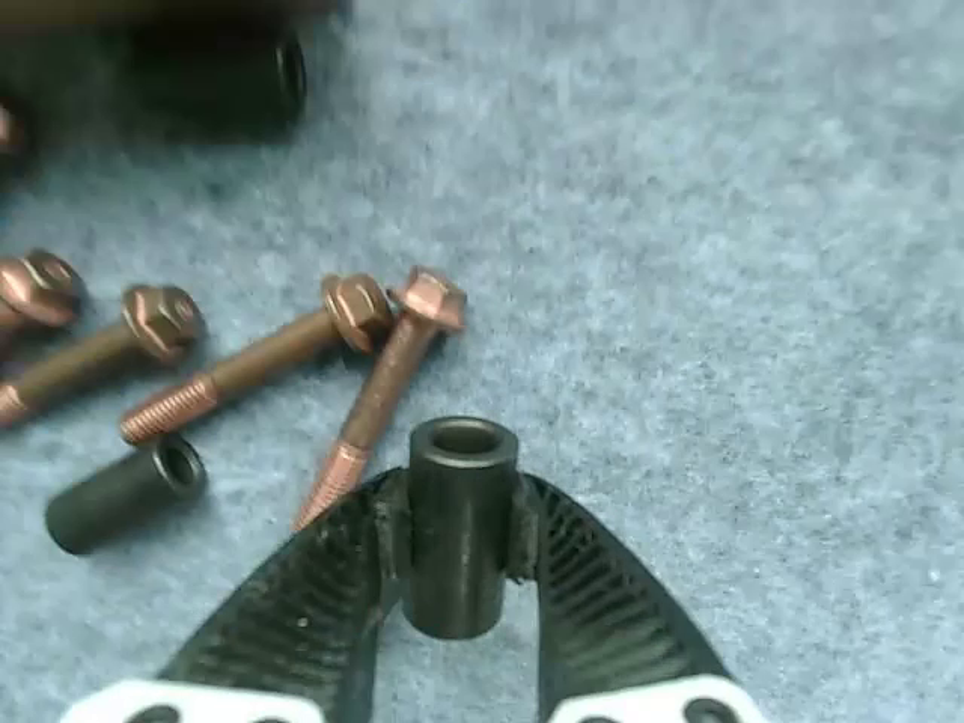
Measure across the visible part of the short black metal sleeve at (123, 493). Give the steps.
Actual size ≈ 1.5 cm
Edges: (109, 466), (138, 522)
Size in pixels = √((138 - 109)² + (522 - 466)²) = 63 px
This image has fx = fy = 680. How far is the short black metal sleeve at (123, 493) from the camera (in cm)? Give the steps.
Distance = focal length · actual size / size in pixels = 680 · 1.5 / 63 = 16.2 cm
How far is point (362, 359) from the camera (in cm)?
17.2
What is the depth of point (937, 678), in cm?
17.4
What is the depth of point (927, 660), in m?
0.174
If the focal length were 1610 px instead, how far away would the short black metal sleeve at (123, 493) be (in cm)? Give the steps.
Distance = focal length · actual size / size in pixels = 1610 · 1.5 / 63 = 38.3 cm
